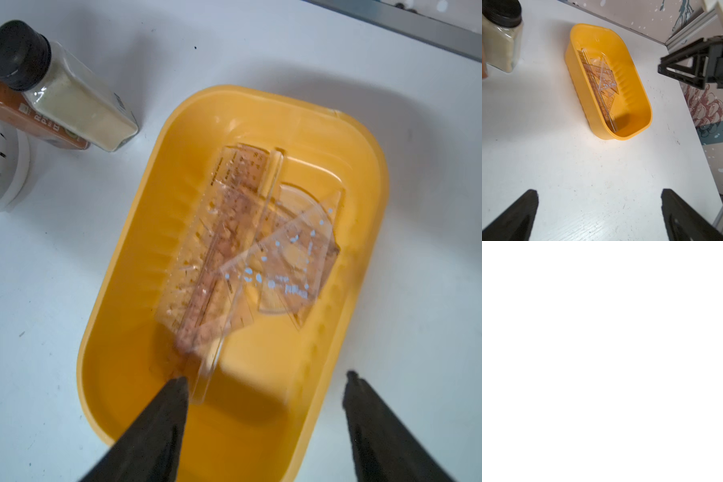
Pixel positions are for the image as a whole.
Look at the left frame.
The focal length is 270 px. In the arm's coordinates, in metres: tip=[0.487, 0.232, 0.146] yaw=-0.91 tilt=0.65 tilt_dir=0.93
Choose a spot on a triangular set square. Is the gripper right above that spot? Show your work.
Triangular set square: pixel (277, 267)
Spot straight below the gripper: (295, 333)
Error right in the picture: about -0.015 m
Error up in the picture: about 0.049 m
Picture right, in the arm's axes = (cos(yaw), sin(yaw)) = (cos(-0.91), sin(-0.91)) = (0.614, -0.790)
Picture up, in the arm's axes = (-sin(yaw), cos(yaw)) = (0.790, 0.614)
Move = error right * picture right + error up * picture up = -0.015 * (0.614, -0.790) + 0.049 * (0.790, 0.614) = (0.030, 0.042) m
New position = tip + move = (0.487, 0.232) + (0.030, 0.042) = (0.517, 0.274) m
Length of the move = sqrt(0.030^2 + 0.042^2) = 0.052 m
Lined up (within 0.02 m)? 0.052 >= 0.02, so no
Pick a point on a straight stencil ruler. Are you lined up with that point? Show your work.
Straight stencil ruler: pixel (210, 258)
Spot straight below the gripper: (295, 333)
Error right in the picture: about -0.071 m
Error up in the picture: about 0.057 m
Picture right, in the arm's axes = (cos(yaw), sin(yaw)) = (cos(-0.91), sin(-0.91)) = (0.614, -0.790)
Picture up, in the arm's axes = (-sin(yaw), cos(yaw)) = (0.790, 0.614)
Move = error right * picture right + error up * picture up = -0.071 * (0.614, -0.790) + 0.057 * (0.790, 0.614) = (0.001, 0.091) m
New position = tip + move = (0.487, 0.232) + (0.001, 0.091) = (0.488, 0.323) m
Length of the move = sqrt(0.001^2 + 0.091^2) = 0.091 m
Lined up (within 0.02 m)? 0.091 >= 0.02, so no
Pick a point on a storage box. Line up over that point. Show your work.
Storage box: pixel (377, 175)
Spot straight below the gripper: (295, 333)
Error right in the picture: about 0.056 m
Error up in the picture: about 0.097 m
Picture right, in the arm's axes = (cos(yaw), sin(yaw)) = (cos(-0.91), sin(-0.91)) = (0.614, -0.790)
Picture up, in the arm's axes = (-sin(yaw), cos(yaw)) = (0.790, 0.614)
Move = error right * picture right + error up * picture up = 0.056 * (0.614, -0.790) + 0.097 * (0.790, 0.614) = (0.111, 0.015) m
New position = tip + move = (0.487, 0.232) + (0.111, 0.015) = (0.598, 0.247) m
Length of the move = sqrt(0.111^2 + 0.015^2) = 0.112 m
Already lined up (within 0.02 m)? 0.112 >= 0.02, so no
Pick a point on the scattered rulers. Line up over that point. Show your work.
Scattered rulers: pixel (244, 234)
Spot straight below the gripper: (295, 333)
Error right in the picture: about -0.042 m
Error up in the picture: about 0.075 m
Picture right, in the arm's axes = (cos(yaw), sin(yaw)) = (cos(-0.91), sin(-0.91)) = (0.614, -0.790)
Picture up, in the arm's axes = (-sin(yaw), cos(yaw)) = (0.790, 0.614)
Move = error right * picture right + error up * picture up = -0.042 * (0.614, -0.790) + 0.075 * (0.790, 0.614) = (0.033, 0.079) m
New position = tip + move = (0.487, 0.232) + (0.033, 0.079) = (0.520, 0.311) m
Length of the move = sqrt(0.033^2 + 0.079^2) = 0.086 m
Already lined up (within 0.02 m)? 0.086 >= 0.02, so no
